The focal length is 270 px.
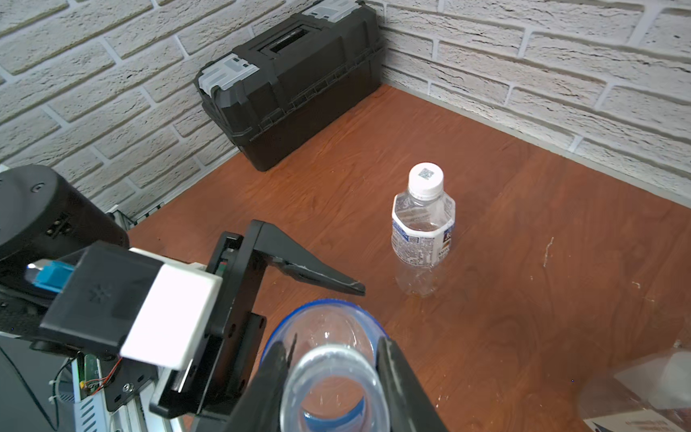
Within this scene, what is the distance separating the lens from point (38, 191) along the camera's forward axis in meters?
0.139

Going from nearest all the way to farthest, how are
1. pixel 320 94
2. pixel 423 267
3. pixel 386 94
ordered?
pixel 423 267 < pixel 320 94 < pixel 386 94

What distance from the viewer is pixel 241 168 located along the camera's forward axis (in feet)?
2.044

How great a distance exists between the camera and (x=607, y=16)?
36.9 centimetres

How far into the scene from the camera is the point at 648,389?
235 mm

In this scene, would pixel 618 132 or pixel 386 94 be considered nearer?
pixel 618 132

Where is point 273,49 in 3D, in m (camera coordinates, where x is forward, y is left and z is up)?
(0.553, 0.153, 0.329)

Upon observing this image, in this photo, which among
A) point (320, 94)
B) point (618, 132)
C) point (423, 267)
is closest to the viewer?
point (423, 267)

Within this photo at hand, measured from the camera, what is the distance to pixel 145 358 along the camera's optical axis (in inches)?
3.61

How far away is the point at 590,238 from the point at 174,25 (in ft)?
2.635

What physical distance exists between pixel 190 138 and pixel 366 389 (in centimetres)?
71.9

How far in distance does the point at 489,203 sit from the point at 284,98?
0.422 m

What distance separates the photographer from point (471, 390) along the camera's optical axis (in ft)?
1.103

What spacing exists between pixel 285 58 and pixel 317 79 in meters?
0.077

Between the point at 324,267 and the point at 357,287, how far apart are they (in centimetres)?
2.6

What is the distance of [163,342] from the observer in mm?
91

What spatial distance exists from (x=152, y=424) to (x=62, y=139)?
1.634 feet

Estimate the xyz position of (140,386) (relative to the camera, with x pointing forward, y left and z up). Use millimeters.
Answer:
(385, 293, -227)

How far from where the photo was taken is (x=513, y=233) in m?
0.434

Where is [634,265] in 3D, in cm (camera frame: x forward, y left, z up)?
(38.6, -39.0, -6.1)

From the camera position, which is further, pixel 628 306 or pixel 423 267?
pixel 628 306

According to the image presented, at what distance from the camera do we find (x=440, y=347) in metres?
0.365

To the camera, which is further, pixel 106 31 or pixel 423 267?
pixel 106 31
